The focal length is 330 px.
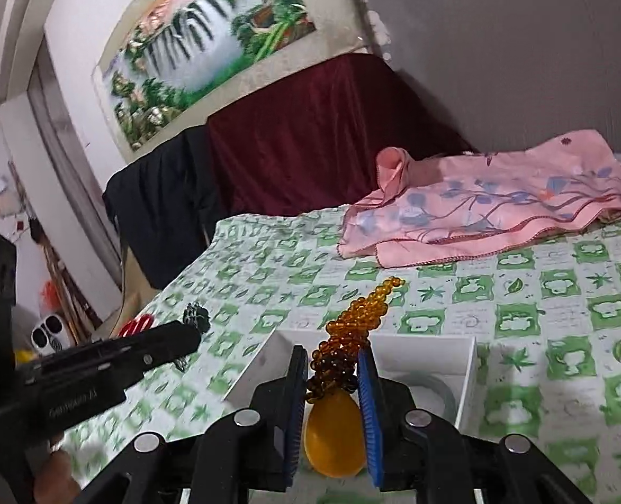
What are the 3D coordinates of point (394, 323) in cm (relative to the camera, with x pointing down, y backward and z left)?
(7.1, -31.2, -8.3)

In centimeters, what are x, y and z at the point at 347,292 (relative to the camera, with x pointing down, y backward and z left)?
(4.9, -39.1, -4.5)

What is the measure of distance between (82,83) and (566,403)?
1.927 metres

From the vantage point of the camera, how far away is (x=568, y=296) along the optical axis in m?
0.233

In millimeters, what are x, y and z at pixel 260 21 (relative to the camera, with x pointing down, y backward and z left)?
(-589, -671, 136)

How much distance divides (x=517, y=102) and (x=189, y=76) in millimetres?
907

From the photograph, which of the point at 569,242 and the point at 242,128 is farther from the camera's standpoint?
the point at 242,128

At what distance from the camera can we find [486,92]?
1.853 ft

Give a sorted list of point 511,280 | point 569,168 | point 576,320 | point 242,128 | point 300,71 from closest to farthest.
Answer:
point 576,320, point 511,280, point 569,168, point 300,71, point 242,128

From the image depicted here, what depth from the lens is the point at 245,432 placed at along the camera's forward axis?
6.9 cm

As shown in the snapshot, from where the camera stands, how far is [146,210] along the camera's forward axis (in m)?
0.997

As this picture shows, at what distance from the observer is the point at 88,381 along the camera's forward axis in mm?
104

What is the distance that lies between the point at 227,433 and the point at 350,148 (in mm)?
561

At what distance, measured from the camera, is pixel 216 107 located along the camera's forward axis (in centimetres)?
89.2

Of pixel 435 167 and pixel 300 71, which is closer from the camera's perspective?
pixel 300 71

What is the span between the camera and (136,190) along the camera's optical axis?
98.8 cm

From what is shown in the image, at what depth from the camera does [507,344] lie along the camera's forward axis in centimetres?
22.8

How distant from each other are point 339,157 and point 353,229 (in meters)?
0.171

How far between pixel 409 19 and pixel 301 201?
0.483 meters

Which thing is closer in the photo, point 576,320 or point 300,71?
point 576,320

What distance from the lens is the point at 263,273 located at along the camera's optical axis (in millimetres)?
530

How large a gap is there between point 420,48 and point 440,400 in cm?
69.0

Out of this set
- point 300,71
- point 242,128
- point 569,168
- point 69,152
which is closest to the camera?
point 569,168
